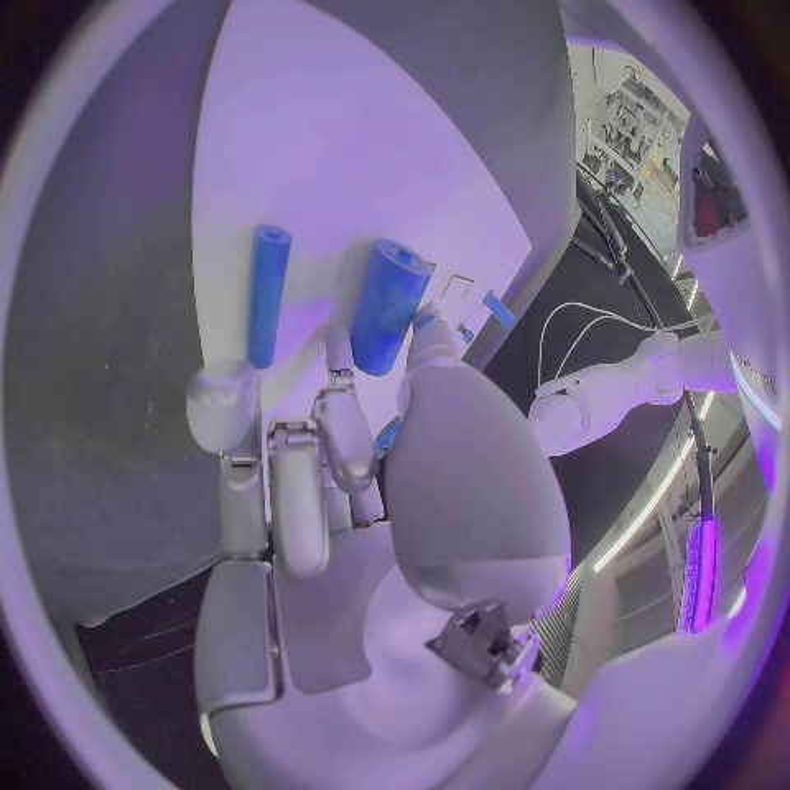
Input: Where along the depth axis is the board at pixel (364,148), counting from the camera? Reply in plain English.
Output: From the viewpoint of this photo, the board at pixel (364,148) is 7.1 centimetres away.
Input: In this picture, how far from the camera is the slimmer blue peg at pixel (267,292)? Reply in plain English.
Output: The z-distance from the camera to the slimmer blue peg at pixel (267,292) is 7.3 centimetres.
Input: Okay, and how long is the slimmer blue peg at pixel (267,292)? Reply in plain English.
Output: A ruler laid along the slimmer blue peg at pixel (267,292) would read about 5.0 centimetres.
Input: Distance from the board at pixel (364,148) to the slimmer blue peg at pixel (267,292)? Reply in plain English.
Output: The distance separating the slimmer blue peg at pixel (267,292) and the board at pixel (364,148) is roughly 6.2 centimetres.
